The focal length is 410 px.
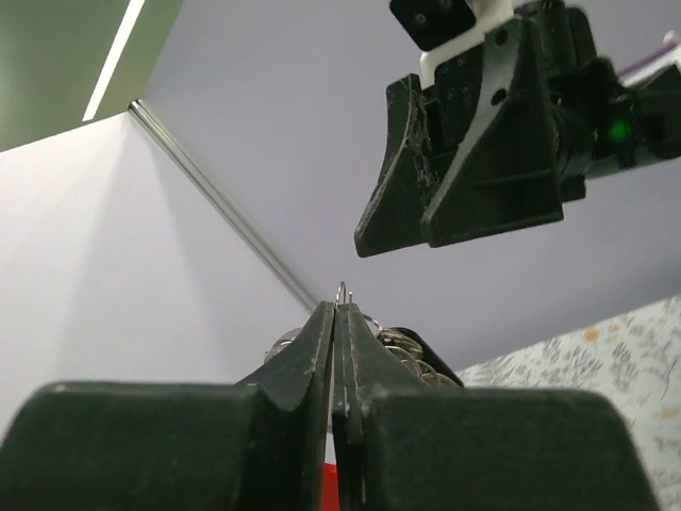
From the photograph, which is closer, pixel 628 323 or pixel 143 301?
pixel 628 323

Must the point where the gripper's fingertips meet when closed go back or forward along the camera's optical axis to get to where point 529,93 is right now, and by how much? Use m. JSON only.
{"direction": "forward", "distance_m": 0.039}

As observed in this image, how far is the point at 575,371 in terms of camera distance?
2.194 feet

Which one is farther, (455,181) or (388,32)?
(388,32)

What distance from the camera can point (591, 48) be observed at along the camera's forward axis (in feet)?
0.93

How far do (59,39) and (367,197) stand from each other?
2701 millimetres

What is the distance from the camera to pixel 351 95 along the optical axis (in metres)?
0.76

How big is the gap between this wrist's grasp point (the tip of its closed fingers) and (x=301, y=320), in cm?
88.5

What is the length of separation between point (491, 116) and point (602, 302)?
726mm

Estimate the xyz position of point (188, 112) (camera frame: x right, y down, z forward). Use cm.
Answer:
(-34.9, -33.7, 92.9)

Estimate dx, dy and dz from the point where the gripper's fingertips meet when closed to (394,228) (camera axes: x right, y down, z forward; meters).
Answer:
(0.030, -0.035, 0.062)

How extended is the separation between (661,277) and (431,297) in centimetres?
41.3

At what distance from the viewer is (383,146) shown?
30.85 inches

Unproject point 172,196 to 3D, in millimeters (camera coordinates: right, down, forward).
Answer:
(-386, -147, 934)

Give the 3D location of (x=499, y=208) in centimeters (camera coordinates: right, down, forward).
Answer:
(7.1, -2.4, 18.7)

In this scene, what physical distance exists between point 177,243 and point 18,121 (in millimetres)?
2639

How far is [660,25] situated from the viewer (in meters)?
0.54

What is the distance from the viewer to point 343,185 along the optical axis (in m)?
0.86

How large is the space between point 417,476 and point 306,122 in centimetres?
85.1

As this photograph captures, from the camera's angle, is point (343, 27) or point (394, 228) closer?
point (394, 228)

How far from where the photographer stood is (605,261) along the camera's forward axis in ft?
2.37

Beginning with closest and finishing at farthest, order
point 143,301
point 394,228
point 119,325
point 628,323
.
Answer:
point 394,228 → point 628,323 → point 119,325 → point 143,301

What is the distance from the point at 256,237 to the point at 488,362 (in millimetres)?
601

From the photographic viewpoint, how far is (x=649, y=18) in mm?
544

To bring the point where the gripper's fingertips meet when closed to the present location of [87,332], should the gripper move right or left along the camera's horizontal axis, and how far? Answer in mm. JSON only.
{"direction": "left", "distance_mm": 428}

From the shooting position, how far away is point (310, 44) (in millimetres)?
743

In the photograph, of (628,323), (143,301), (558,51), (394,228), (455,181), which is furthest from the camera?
(143,301)
